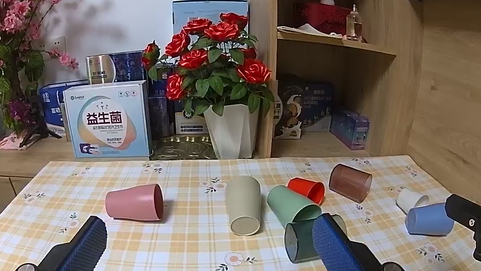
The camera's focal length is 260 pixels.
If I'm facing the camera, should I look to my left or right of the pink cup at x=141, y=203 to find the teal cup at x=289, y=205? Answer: left
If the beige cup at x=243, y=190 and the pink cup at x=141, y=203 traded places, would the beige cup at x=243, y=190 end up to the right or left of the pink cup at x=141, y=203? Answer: left
